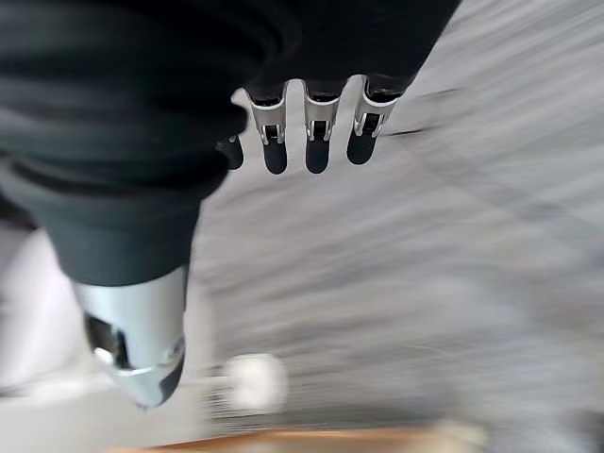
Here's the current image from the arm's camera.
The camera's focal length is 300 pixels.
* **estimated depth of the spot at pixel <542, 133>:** 20.6 inches
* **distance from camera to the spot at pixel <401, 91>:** 4.3 inches
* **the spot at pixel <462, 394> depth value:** 18.7 inches
